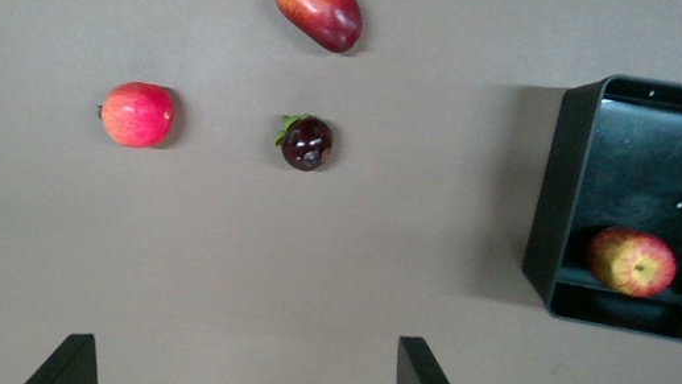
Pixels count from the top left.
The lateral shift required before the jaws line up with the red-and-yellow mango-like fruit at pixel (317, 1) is 5.0 cm to the right.
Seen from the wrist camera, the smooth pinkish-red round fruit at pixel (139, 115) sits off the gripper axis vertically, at 8.6 cm up.
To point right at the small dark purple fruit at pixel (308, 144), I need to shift 4.2 cm to the right and 5.4 cm up.
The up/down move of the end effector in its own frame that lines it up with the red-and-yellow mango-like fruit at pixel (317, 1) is 20.3 cm up.
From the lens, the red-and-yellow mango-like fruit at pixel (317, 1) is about 53.2 cm away.
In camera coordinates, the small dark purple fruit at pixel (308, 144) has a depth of 55.9 cm.
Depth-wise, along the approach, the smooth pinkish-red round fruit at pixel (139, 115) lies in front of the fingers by 40.7 cm.
